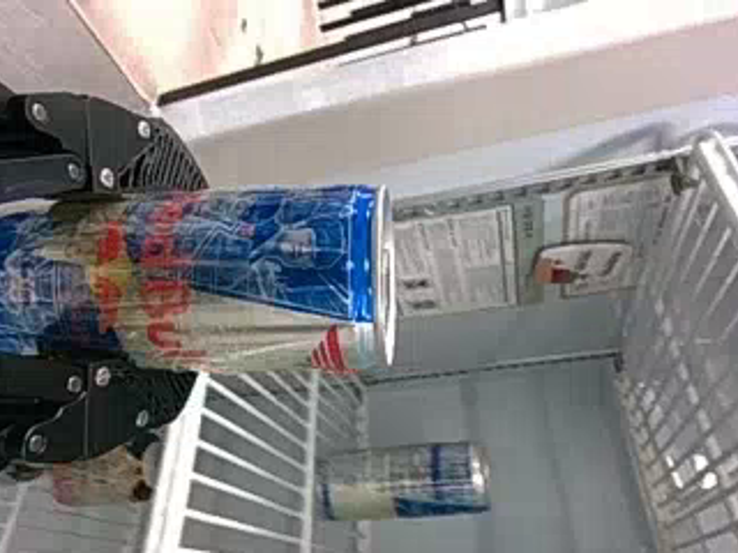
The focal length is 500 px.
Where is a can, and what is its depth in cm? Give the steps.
Location: (222, 282)
Edges: (171, 192), (171, 367)
Apparent span = 367 − 192 = 175 px
Actual span ≈ 5.1 cm
Depth = focal length × actual span ÷ apparent span = 500 × 5.1 ÷ 175 = 14.6 cm
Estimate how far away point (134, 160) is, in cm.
15.3
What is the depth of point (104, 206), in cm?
14.5
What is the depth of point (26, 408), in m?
0.117
